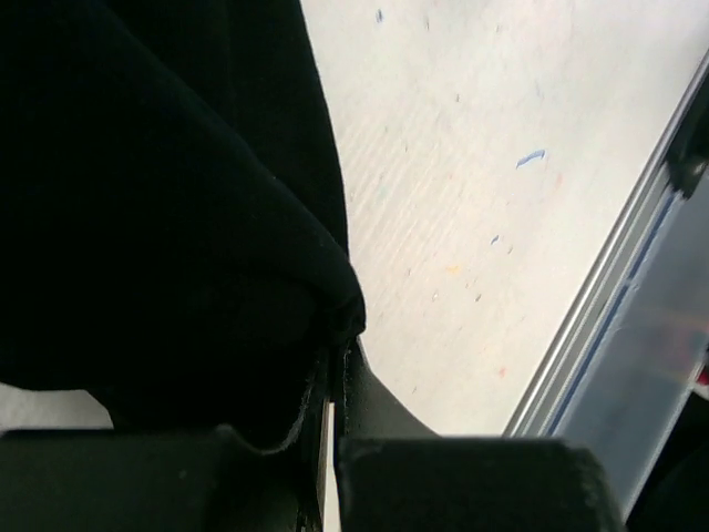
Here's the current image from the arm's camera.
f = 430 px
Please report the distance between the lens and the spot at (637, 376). 47.1 cm
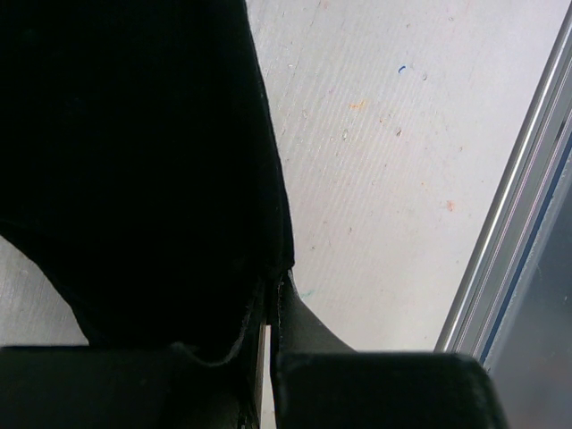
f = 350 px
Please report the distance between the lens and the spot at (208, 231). 13.2 cm
